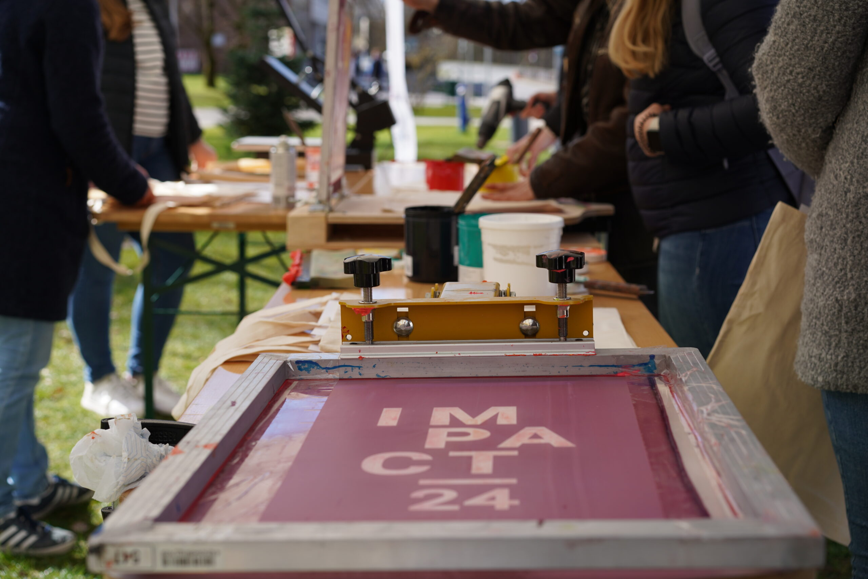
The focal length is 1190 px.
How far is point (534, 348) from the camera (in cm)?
137.6
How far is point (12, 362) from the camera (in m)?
2.286
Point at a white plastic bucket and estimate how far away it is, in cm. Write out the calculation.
Location: (519, 250)
Edge pixels: (515, 213), (523, 295)
Apparent span = √((523 - 515)² + (295 - 213)²) = 82 px
True span ≈ 11.9 cm
Depth = focal length × true span / apparent span = 1190 × 11.9 / 82 = 172.7 cm
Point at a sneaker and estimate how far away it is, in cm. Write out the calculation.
Location: (55, 497)
Edge pixels: (15, 505), (89, 489)
Apparent span = √((89 - 15)² + (505 - 489)²) = 76 px
True span ≈ 16.4 cm
Depth = focal length × true span / apparent span = 1190 × 16.4 / 76 = 256.8 cm
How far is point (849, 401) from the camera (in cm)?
152.7
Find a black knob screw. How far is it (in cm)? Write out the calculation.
Location: (561, 278)
Edge pixels: (561, 249), (563, 341)
Apparent span = √((563 - 561)² + (341 - 249)²) = 92 px
True span ≈ 10.7 cm
Depth = focal length × true span / apparent span = 1190 × 10.7 / 92 = 138.4 cm
